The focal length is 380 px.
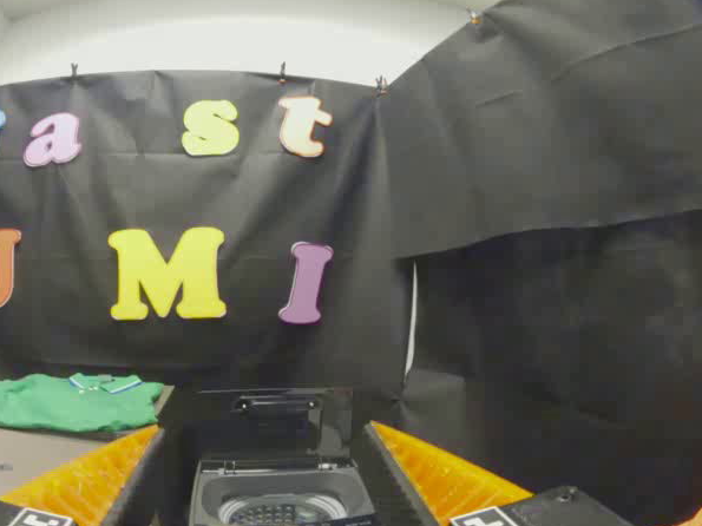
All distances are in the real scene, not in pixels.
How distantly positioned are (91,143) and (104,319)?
67.4 centimetres

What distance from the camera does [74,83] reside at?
0.959 m

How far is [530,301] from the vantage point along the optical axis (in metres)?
0.819

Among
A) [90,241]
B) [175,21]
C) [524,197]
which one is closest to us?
[524,197]

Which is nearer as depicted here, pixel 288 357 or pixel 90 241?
pixel 90 241

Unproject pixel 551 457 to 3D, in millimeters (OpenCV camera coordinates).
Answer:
(492, 478, 662)

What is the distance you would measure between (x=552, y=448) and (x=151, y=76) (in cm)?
175.2

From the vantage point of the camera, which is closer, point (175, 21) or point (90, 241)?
point (90, 241)

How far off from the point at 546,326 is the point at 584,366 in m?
0.145

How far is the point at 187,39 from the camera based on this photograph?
113.9 centimetres

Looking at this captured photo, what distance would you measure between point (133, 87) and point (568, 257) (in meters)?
1.431

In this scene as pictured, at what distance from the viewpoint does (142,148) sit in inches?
41.05

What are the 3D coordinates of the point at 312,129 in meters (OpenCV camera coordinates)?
(-0.116, -0.538, 1.254)

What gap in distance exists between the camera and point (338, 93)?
4.277 feet

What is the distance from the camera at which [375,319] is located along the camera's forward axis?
123.2 cm

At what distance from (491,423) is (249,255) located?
90.1 centimetres

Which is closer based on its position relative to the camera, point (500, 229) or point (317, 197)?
point (500, 229)

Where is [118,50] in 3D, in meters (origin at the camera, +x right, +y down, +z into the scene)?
(-0.827, -0.991, 1.042)

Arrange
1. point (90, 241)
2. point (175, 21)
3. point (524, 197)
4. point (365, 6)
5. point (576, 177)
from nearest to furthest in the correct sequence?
1. point (576, 177)
2. point (524, 197)
3. point (90, 241)
4. point (175, 21)
5. point (365, 6)

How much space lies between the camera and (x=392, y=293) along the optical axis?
4.050ft

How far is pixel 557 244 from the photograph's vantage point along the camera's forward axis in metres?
0.753

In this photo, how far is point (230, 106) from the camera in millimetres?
1166

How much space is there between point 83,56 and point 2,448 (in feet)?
5.052
